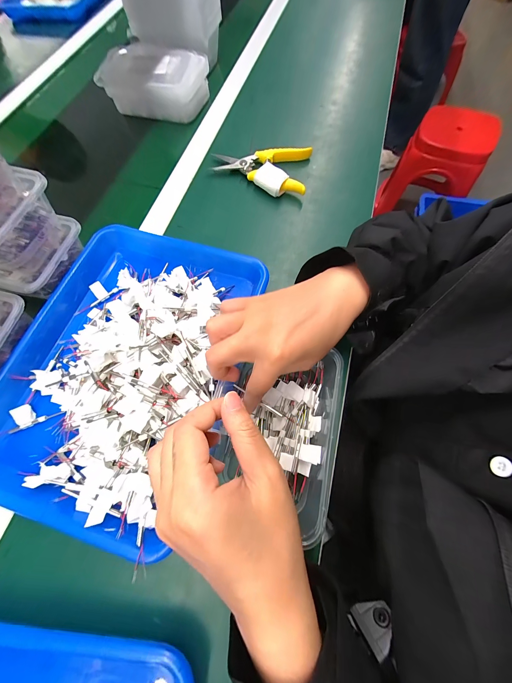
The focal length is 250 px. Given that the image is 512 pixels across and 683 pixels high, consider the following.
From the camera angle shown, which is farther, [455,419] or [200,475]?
[455,419]

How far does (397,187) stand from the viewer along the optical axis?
1056 millimetres

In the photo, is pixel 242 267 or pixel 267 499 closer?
pixel 267 499

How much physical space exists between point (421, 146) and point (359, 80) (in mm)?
568

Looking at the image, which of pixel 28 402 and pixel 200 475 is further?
pixel 28 402

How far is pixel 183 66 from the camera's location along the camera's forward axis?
0.44m

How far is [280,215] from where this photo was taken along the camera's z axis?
0.40 meters

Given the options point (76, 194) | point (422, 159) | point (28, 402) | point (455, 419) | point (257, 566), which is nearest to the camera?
point (257, 566)

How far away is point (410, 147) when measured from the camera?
96.2 cm

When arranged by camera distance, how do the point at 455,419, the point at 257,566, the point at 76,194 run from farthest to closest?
the point at 76,194
the point at 455,419
the point at 257,566

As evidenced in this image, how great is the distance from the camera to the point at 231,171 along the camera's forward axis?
0.41 m

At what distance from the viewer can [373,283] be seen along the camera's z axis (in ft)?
0.70

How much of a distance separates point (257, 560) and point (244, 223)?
0.47 meters

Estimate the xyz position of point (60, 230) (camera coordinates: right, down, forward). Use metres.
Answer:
(-0.249, -0.141, 0.318)

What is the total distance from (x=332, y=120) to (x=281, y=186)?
8.84 inches

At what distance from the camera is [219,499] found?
0.13 m

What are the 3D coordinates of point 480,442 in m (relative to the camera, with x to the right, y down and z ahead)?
(0.165, 0.074, 0.183)

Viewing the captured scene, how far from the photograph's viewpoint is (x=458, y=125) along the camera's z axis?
91.1cm

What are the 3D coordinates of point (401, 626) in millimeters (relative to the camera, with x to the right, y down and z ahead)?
(98, 191, 168)

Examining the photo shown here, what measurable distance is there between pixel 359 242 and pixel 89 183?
1196 mm

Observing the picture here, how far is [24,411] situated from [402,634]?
0.39m

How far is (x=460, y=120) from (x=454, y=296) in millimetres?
1209

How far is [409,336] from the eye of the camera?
0.713 ft
